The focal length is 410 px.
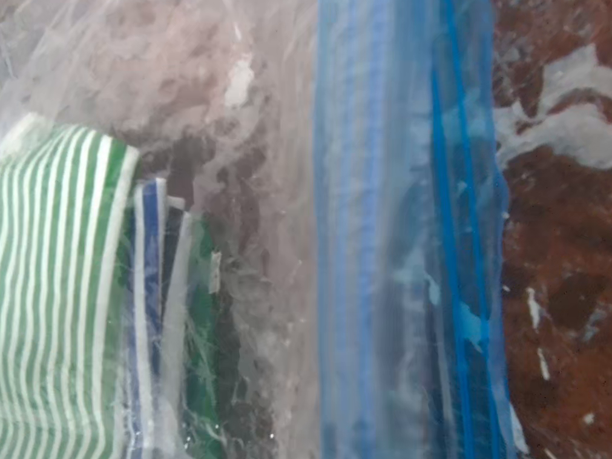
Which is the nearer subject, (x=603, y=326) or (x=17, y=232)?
(x=603, y=326)

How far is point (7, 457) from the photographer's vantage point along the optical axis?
0.174 meters

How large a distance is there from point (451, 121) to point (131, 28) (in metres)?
0.171

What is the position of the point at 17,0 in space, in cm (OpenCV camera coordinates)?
(-19.5, -14.4, 28.4)

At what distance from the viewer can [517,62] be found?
11.7cm

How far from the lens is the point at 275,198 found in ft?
0.528

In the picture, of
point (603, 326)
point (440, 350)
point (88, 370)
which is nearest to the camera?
point (603, 326)

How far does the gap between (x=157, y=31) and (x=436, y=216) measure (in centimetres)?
15.8

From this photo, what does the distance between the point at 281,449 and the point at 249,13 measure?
0.532ft

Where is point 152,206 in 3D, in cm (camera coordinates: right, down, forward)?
(-5.4, -0.7, 14.3)

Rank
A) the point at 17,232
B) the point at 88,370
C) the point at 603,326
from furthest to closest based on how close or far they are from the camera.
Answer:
the point at 17,232 → the point at 88,370 → the point at 603,326

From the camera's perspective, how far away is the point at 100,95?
228mm

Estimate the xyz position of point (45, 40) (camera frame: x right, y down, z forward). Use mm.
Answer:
(-165, -110, 262)

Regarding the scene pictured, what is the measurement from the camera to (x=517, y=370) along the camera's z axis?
0.113 metres

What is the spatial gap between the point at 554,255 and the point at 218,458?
138mm

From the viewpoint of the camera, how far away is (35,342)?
6.47 inches

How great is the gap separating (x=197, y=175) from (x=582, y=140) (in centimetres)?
14.2

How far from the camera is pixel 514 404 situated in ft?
0.370

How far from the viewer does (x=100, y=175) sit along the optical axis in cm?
14.7

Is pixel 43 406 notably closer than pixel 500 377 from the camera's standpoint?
No

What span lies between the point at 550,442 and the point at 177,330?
0.404ft

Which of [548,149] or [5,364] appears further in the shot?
[5,364]

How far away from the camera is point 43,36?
0.264 m
